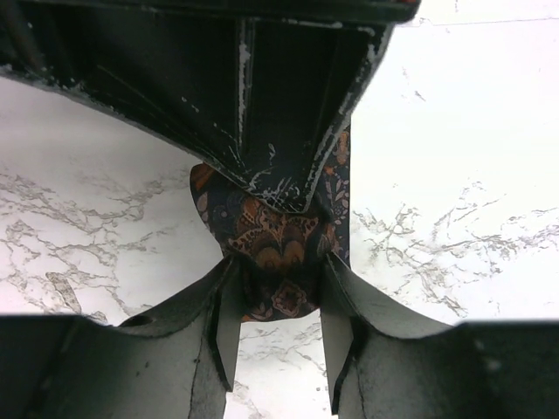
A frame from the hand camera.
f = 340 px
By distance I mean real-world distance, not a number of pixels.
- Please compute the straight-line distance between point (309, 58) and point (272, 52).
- 0.3 inches
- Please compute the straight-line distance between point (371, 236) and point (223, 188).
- 3.2 inches
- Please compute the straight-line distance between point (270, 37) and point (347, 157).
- 2.8 inches
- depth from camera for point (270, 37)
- 2.6 inches
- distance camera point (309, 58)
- 2.8 inches
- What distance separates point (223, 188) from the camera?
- 4.7 inches
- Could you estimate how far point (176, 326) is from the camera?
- 2.6 inches
